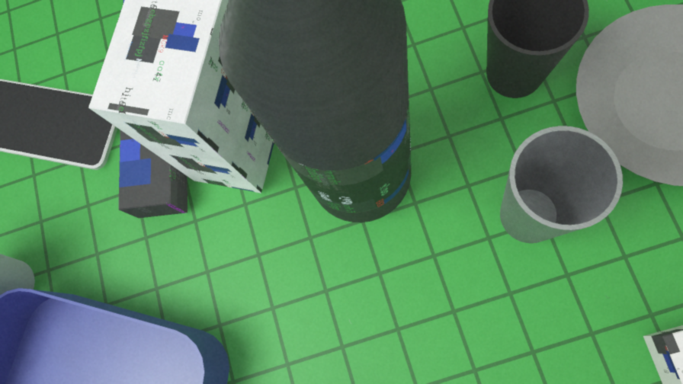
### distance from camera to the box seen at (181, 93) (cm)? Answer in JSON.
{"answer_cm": 33.1}

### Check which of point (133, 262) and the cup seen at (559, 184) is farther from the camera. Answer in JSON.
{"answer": "point (133, 262)"}

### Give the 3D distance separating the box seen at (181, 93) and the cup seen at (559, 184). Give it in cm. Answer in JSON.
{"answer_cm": 28.0}

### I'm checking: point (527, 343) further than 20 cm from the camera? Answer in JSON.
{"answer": true}

